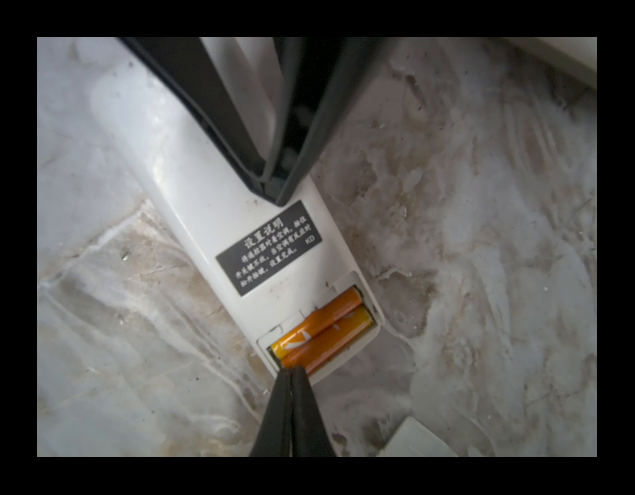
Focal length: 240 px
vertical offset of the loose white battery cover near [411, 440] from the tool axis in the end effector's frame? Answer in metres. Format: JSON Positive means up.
{"up_m": -0.059}

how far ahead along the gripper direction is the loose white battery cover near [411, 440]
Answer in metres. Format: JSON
{"value_m": 0.008}

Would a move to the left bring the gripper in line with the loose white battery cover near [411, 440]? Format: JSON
{"value": false}

